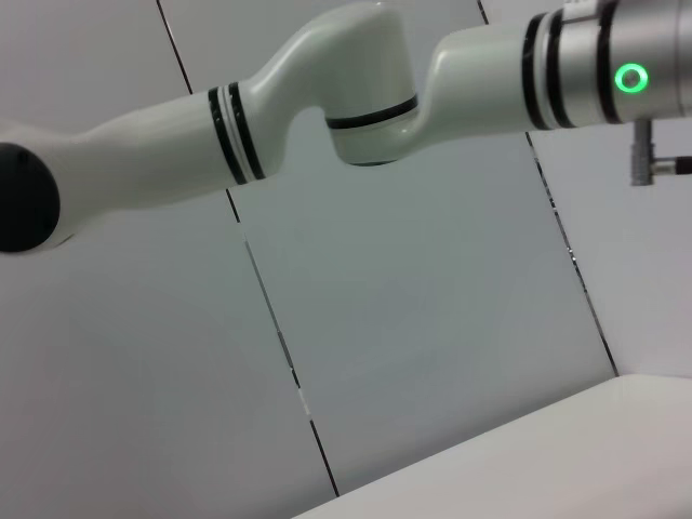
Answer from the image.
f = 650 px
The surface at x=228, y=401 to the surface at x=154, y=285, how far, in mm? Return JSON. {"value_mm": 163}
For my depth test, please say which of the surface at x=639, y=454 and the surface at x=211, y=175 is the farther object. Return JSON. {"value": "surface at x=639, y=454"}
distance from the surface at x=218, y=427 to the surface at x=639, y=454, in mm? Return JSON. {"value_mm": 456}
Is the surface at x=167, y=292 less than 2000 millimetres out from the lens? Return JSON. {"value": true}
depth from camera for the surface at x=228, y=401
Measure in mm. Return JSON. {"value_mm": 782}
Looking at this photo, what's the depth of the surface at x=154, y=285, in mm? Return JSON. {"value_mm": 769}
